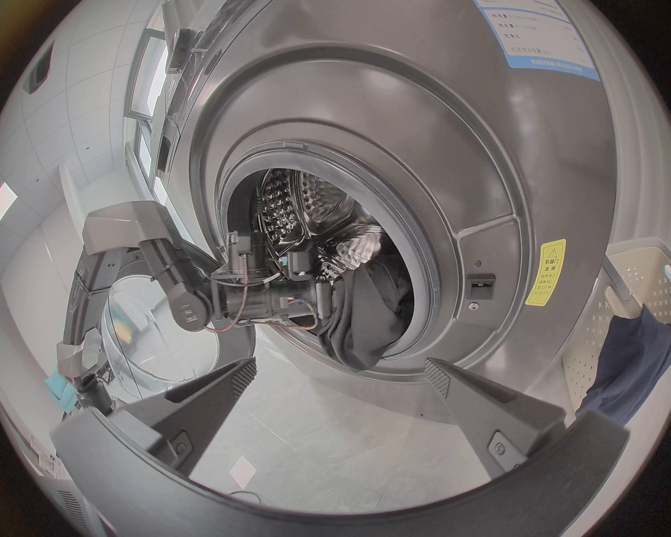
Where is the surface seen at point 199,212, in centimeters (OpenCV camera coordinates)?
(-24.4, -10.0, 27.0)

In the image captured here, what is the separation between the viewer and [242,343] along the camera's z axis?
1.192 feet

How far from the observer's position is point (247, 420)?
1.661 feet

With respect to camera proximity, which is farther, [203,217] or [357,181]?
[203,217]

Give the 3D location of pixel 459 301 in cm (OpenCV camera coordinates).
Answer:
(10.5, 2.9, 13.4)

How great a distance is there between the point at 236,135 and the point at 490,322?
29.6 centimetres

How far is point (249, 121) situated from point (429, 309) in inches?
9.35

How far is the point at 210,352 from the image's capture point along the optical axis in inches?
13.35

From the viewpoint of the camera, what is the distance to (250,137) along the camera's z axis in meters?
0.137

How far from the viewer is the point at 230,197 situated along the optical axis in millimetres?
195

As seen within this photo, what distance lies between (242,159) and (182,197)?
0.752 ft

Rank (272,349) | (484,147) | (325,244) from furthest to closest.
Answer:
(272,349) → (325,244) → (484,147)

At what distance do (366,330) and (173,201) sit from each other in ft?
1.496

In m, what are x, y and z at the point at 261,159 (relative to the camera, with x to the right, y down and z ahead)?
(-0.066, -0.097, 0.140)

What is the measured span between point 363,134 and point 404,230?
0.230 ft

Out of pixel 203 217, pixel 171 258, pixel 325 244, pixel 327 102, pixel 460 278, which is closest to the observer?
pixel 327 102

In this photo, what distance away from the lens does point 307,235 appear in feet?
1.935

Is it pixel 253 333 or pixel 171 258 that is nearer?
pixel 171 258

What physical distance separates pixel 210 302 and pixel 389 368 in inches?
10.87

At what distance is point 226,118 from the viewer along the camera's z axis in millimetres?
130

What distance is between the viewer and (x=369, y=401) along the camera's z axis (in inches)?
17.44

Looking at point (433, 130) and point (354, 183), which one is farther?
point (354, 183)

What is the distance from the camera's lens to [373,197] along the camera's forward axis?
11.7 centimetres
